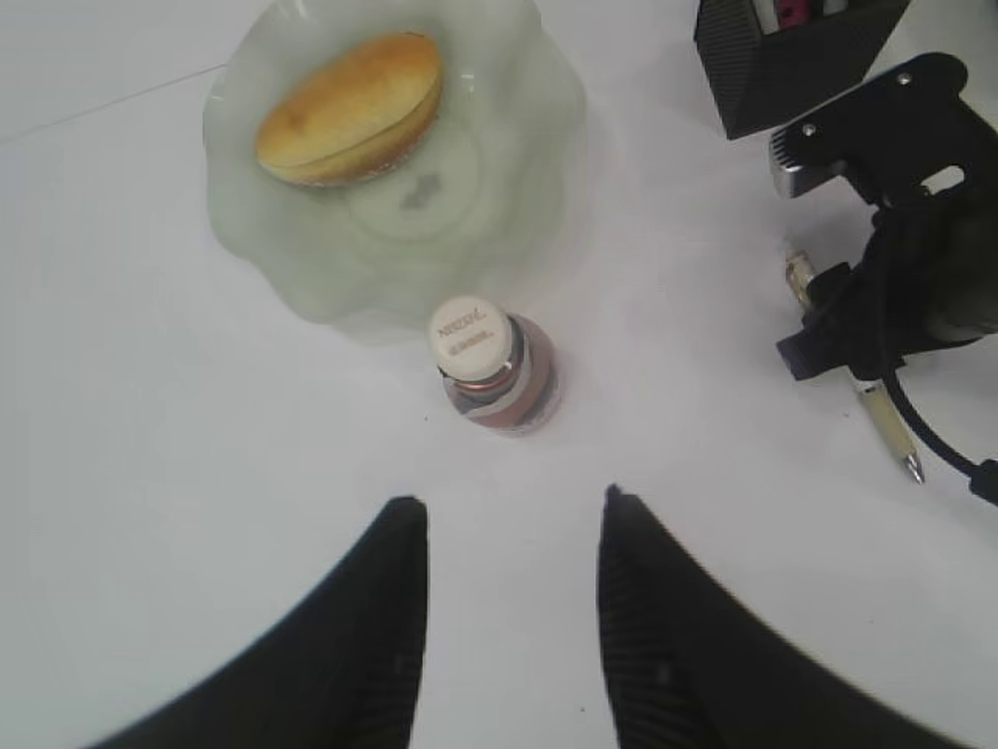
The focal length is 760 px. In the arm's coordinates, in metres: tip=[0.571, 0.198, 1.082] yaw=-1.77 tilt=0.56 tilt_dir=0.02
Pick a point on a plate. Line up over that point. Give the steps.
Plate: at (393, 242)
Where the gripper would land: (581, 504)
Offset right in the picture ~ -0.114 m
Offset up in the picture ~ 0.157 m
Picture right, in the arm's axes = (cos(yaw), sin(yaw)) = (cos(-1.77), sin(-1.77)) = (-0.198, -0.980)
Picture up, in the arm's axes = (-sin(yaw), cos(yaw)) = (0.980, -0.198)
Move = offset right * picture right + offset up * picture up = -0.114 * (-0.198, -0.980) + 0.157 * (0.980, -0.198) = (0.176, 0.081) m
New position = tip + move = (0.571, 0.198) + (0.176, 0.081) = (0.747, 0.279) m
Length of the move = sqrt(0.176**2 + 0.081**2) = 0.194 m
Lined up to begin with (within 0.02 m)? 0.194 >= 0.02, so no
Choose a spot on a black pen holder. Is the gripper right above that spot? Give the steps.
Black pen holder: at (774, 77)
Where the gripper would land: (581, 504)
Offset right in the picture ~ 0.101 m
Offset up in the picture ~ 0.215 m
Picture right, in the arm's axes = (cos(yaw), sin(yaw)) = (cos(-1.77), sin(-1.77)) = (-0.198, -0.980)
Picture up, in the arm's axes = (-sin(yaw), cos(yaw)) = (0.980, -0.198)
Move = offset right * picture right + offset up * picture up = 0.101 * (-0.198, -0.980) + 0.215 * (0.980, -0.198) = (0.191, -0.142) m
New position = tip + move = (0.571, 0.198) + (0.191, -0.142) = (0.762, 0.056) m
Length of the move = sqrt(0.191**2 + (-0.142)**2) = 0.238 m
Lined up (within 0.02 m)? 0.238 >= 0.02, so no
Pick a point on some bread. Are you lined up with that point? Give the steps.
Bread: at (354, 117)
Where the gripper would land: (581, 504)
Offset right in the picture ~ -0.121 m
Offset up in the picture ~ 0.209 m
Picture right, in the arm's axes = (cos(yaw), sin(yaw)) = (cos(-1.77), sin(-1.77)) = (-0.198, -0.980)
Picture up, in the arm's axes = (-sin(yaw), cos(yaw)) = (0.980, -0.198)
Move = offset right * picture right + offset up * picture up = -0.121 * (-0.198, -0.980) + 0.209 * (0.980, -0.198) = (0.229, 0.077) m
New position = tip + move = (0.571, 0.198) + (0.229, 0.077) = (0.800, 0.275) m
Length of the move = sqrt(0.229**2 + 0.077**2) = 0.242 m
Lined up (within 0.02 m)? 0.242 >= 0.02, so no
